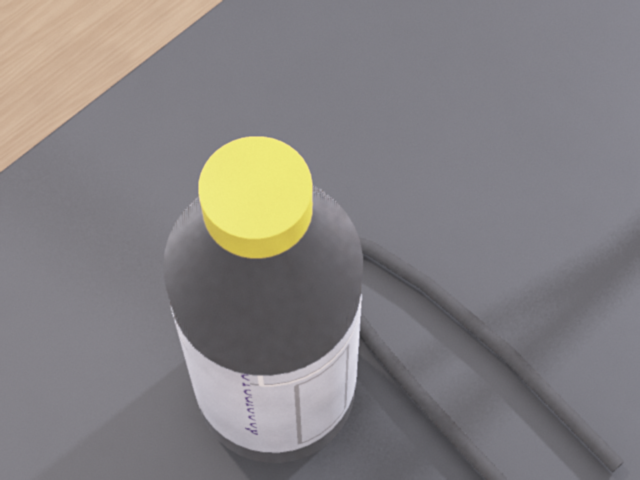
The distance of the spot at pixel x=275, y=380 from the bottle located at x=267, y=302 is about 4.2 centimeters.
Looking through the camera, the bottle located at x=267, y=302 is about 39.5 centimeters away.
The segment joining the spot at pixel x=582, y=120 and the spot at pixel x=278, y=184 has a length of 23.5 centimeters.
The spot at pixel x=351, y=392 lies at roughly 50.3 centimeters from the camera.
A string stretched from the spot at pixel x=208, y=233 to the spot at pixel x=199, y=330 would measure 3.4 centimeters.
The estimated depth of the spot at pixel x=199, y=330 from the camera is 41.0 centimeters.
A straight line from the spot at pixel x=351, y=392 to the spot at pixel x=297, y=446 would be 2.7 centimeters long.
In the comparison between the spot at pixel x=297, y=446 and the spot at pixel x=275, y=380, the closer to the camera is the spot at pixel x=275, y=380.
